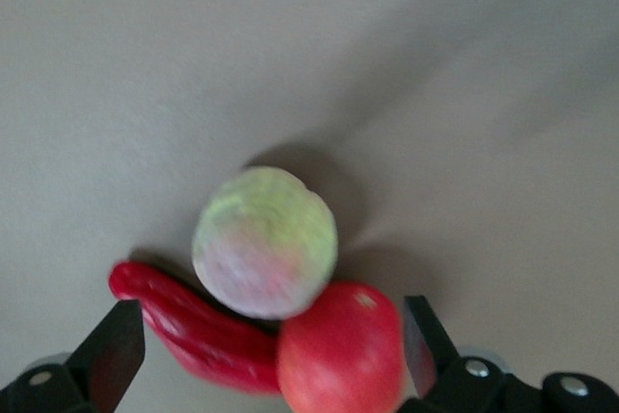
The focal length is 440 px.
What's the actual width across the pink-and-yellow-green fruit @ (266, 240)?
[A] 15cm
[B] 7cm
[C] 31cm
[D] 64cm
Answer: B
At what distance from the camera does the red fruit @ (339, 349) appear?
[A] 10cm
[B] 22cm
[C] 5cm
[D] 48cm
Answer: B
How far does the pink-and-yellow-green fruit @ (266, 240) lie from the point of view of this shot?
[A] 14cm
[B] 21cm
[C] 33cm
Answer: B
